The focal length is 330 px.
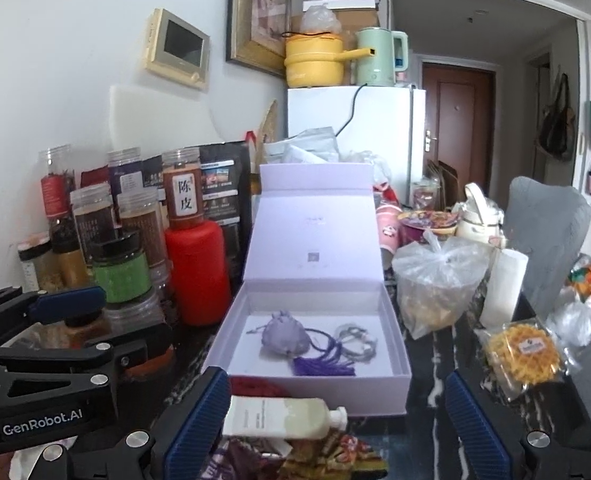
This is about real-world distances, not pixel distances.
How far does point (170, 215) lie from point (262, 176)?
9.18 inches

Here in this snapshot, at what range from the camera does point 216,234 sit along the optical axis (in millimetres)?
485

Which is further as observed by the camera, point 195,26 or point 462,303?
point 195,26

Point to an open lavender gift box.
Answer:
(401, 375)

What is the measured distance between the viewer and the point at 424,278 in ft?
1.404

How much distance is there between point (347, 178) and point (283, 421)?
1.614 feet

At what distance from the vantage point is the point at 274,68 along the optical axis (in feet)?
3.717

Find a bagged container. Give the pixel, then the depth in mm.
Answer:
[433, 285], 416 mm

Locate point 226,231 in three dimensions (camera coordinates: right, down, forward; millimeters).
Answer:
(-123, -17, 579)

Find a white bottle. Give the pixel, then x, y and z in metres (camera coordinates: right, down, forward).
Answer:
[287,418], at (-0.010, 0.145, 0.241)

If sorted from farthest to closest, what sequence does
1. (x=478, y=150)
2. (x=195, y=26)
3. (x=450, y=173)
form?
(x=478, y=150) → (x=450, y=173) → (x=195, y=26)

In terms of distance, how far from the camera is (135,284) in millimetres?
356

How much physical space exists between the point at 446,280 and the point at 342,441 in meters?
0.276

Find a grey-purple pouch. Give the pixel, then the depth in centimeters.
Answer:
(284,338), 41.2 centimeters

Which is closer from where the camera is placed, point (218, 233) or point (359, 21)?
point (218, 233)

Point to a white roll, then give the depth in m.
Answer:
(505,285), 0.404 m

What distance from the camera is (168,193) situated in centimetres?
45.8

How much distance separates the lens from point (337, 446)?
0.231m

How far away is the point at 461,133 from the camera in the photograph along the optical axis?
3.473 m

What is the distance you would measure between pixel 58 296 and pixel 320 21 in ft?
3.787

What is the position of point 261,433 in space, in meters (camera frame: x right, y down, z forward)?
(-0.031, 0.148, 0.222)

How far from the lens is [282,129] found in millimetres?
1328
